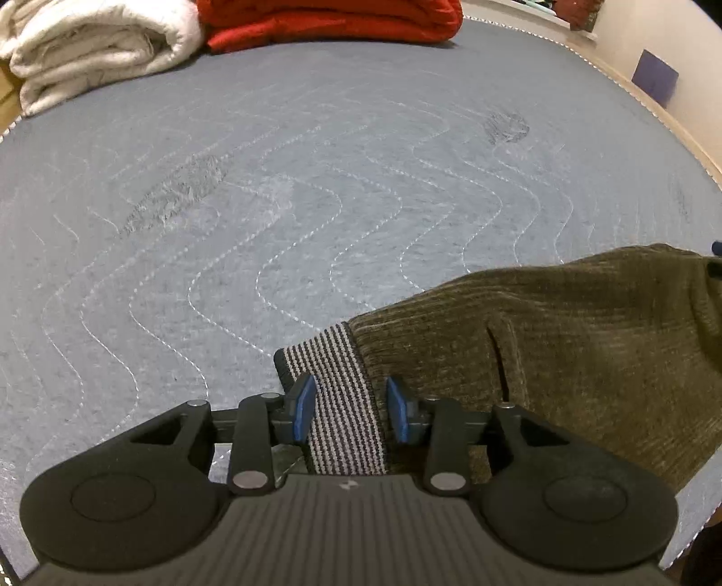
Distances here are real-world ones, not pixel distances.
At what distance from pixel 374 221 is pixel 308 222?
55mm

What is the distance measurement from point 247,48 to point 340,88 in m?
0.324

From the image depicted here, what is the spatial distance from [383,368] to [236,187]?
0.228 m

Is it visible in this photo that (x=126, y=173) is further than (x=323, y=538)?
Yes

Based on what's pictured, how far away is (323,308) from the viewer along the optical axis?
22.6 centimetres

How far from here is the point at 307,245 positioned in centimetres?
25.3

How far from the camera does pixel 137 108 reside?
0.385 meters

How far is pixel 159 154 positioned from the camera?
31.2 cm

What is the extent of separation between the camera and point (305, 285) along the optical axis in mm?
234

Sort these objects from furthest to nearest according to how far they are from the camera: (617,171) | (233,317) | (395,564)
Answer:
(617,171)
(233,317)
(395,564)

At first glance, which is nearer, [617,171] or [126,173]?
[126,173]

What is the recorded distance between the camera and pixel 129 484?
51 mm

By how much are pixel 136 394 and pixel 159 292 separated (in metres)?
0.079

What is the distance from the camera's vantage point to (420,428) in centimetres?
10.0

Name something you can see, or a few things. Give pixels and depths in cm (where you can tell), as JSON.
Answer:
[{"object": "grey quilted bed", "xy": [316, 180], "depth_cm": 29.4}, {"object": "striped waistband", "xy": [334, 397]}]

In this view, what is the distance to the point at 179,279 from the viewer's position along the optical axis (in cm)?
22.8

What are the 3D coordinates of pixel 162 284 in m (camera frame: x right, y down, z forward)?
(-0.148, -0.017, 0.225)

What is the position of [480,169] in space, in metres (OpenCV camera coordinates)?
(0.138, -0.153, 0.335)
